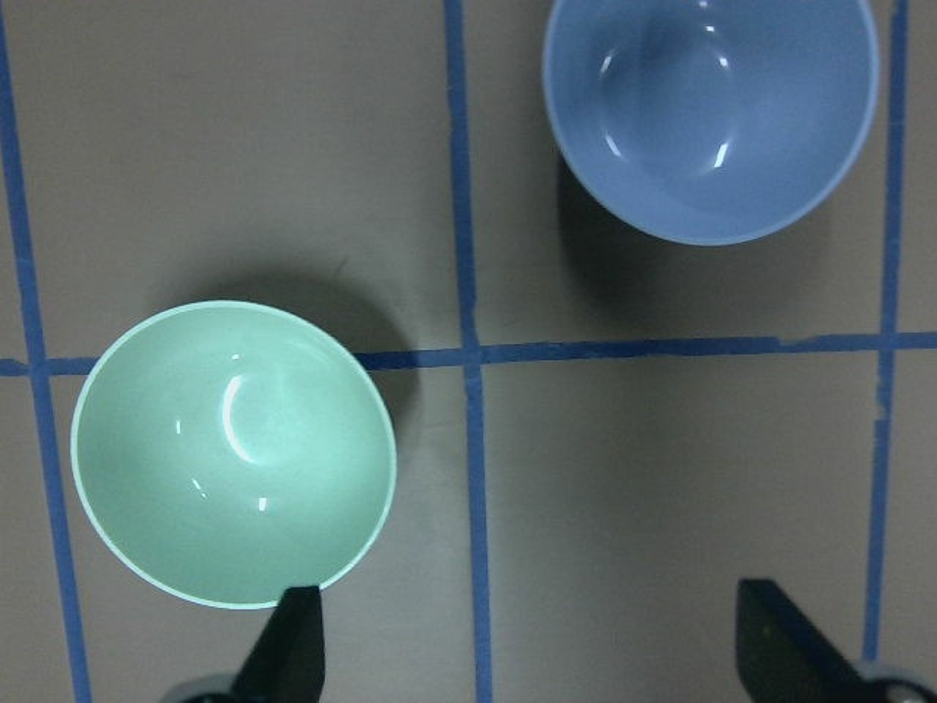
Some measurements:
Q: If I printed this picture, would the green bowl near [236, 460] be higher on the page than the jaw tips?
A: Yes.
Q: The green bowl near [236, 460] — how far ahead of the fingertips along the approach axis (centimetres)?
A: 22.0 centimetres or so.
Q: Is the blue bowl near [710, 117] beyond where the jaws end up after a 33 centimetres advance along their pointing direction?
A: No.
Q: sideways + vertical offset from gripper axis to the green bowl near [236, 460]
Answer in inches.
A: You'd move 5.8 inches to the left and 1.1 inches down.
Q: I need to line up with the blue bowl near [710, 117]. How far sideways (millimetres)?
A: Roughly 112 millimetres to the right.
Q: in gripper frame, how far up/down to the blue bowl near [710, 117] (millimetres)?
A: The gripper's vertical error to the blue bowl near [710, 117], expressed in its own frame, is 159 millimetres up.
